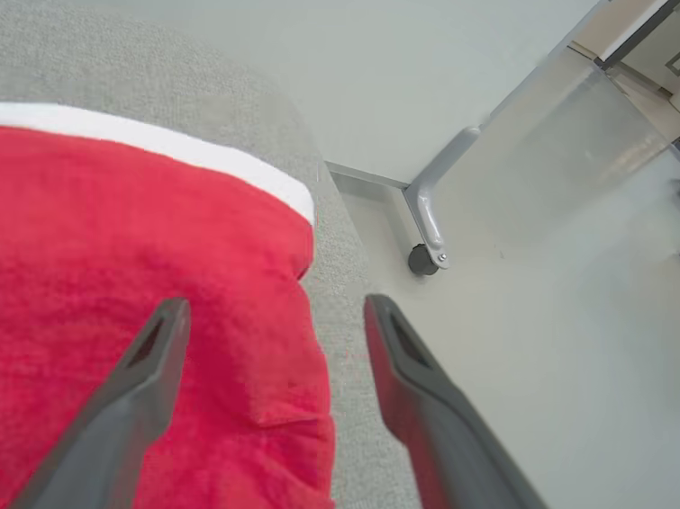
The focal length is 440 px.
1. Depth to the spot at (154, 343), please.
Roughly 8.8 centimetres
2. From this vantage point, how far off is the spot at (365, 15)?
Roughly 68.3 centimetres
3. hey which is further back, the spot at (256, 142) or the spot at (240, 394)
The spot at (256, 142)
4. In terms of distance to the camera, which is greater: the spot at (6, 399) or the spot at (285, 157)?
The spot at (285, 157)
5. need distance the spot at (154, 343) to the spot at (256, 142)
Roughly 22.3 centimetres
